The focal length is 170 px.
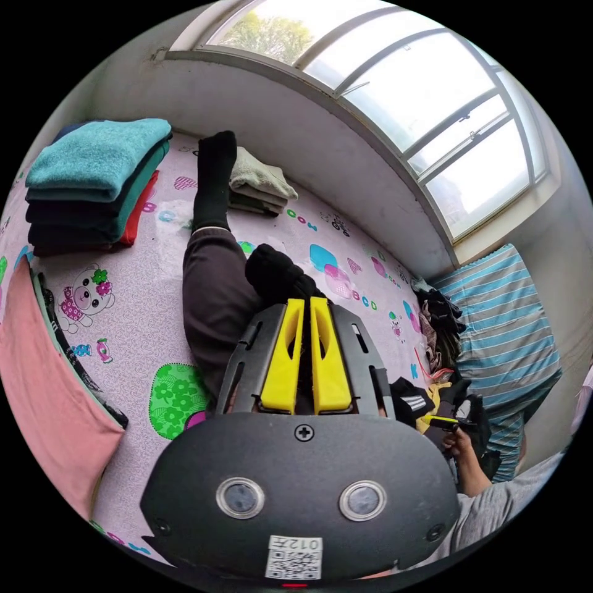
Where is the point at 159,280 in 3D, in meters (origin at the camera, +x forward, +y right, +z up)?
(0.330, -0.332, 0.051)

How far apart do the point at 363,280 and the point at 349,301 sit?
0.24 m

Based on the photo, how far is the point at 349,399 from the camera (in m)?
0.06

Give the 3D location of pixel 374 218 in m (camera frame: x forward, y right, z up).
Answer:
(1.183, 0.578, 0.645)

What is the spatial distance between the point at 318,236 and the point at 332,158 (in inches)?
20.79

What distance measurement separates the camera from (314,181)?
96.1 cm

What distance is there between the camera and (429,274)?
1.69 meters

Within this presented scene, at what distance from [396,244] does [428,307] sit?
24.96 inches

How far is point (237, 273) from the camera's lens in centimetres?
33.3

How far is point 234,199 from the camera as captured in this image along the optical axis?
0.53m

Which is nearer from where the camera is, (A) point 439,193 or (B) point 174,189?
(B) point 174,189

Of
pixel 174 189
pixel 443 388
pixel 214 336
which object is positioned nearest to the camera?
pixel 214 336

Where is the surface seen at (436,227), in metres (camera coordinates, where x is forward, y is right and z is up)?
(1.129, 1.176, 0.641)

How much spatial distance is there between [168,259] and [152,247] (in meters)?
0.06

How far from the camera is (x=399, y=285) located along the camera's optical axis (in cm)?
128.8

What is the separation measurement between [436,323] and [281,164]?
1.57 meters

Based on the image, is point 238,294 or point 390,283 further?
point 390,283

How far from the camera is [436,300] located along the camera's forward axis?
1227mm

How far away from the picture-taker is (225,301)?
0.943 feet

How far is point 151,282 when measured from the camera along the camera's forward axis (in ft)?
1.04

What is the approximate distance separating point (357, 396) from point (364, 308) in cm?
79.2

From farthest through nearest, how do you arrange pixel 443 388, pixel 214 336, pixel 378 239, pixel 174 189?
pixel 378 239
pixel 443 388
pixel 174 189
pixel 214 336
